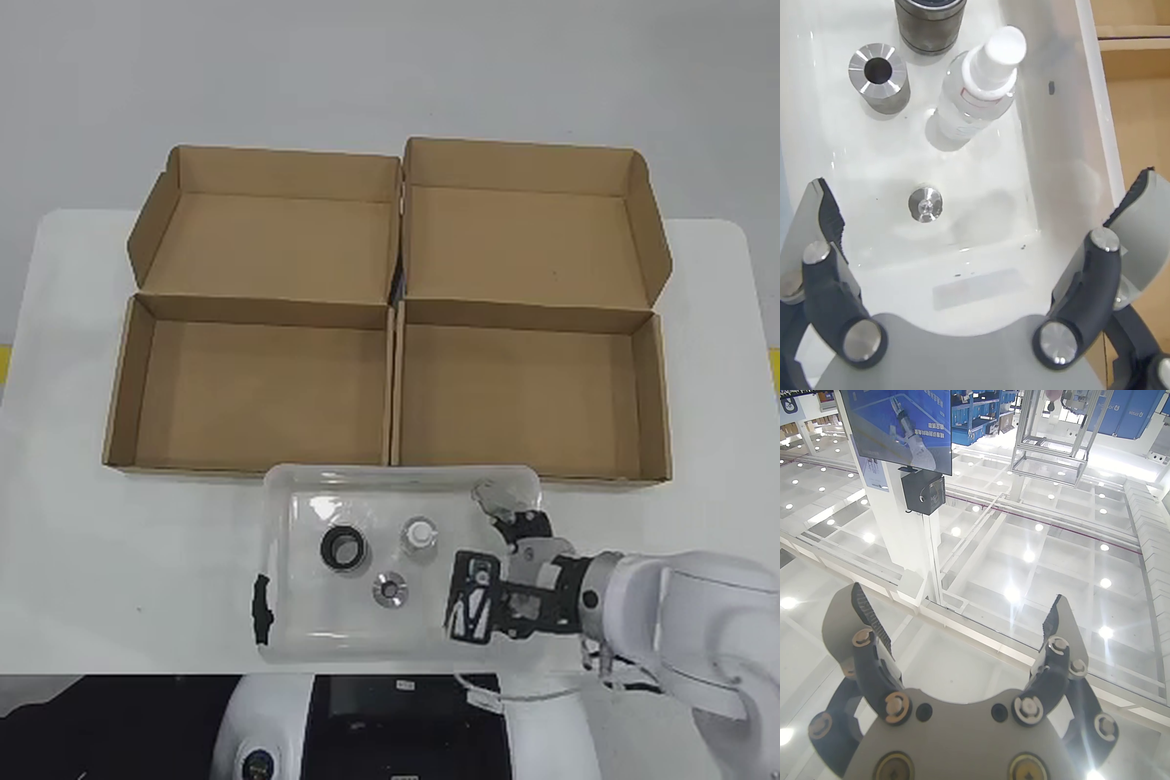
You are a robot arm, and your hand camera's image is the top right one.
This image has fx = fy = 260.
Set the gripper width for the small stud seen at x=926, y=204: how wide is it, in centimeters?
2.8 centimeters.
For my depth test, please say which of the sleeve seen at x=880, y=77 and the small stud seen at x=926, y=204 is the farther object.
The small stud.
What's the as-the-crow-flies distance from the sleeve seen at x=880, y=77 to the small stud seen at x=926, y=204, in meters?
0.104 meters.
